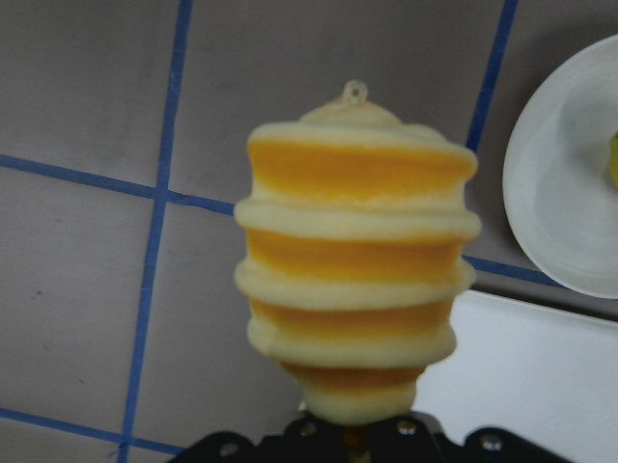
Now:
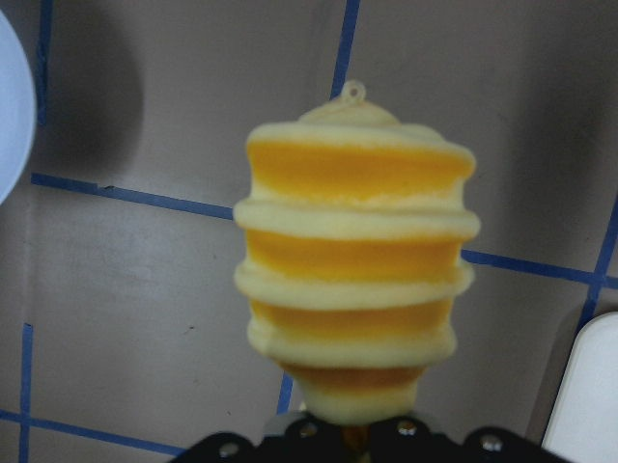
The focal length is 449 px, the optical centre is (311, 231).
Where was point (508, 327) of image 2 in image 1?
hidden
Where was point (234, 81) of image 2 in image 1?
[73, 37]
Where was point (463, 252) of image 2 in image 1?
hidden
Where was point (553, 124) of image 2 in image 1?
[395, 97]
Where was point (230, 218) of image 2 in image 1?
[73, 180]
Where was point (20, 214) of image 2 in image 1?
out of view
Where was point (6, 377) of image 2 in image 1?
out of view
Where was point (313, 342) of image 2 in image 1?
moved
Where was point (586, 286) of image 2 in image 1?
hidden
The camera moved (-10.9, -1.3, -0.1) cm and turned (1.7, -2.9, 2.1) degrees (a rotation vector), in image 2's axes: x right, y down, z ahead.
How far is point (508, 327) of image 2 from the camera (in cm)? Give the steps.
Match in image 1: hidden, so can't triangulate
Estimated depth ≈ 38.2 cm
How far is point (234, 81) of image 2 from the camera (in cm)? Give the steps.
Match in image 1: (73, 37)
Lens distortion: small
Corrected for the turn = (73, 37) rotated by (-1.7, 2.9, -2.1) degrees = (98, 65)
Shift in x = 98 - 234 = -136 px
Pixels from centre = 98 - 311 = -213 px
Depth = (focal length × move right - pixels from centre × move ahead) / shift = (449 × (-10.9) - (-213) × (-0.1)) / (-136) = (-4894.1 - 21.3) / (-136) = -4915.4 / (-136) = 36.1 cm
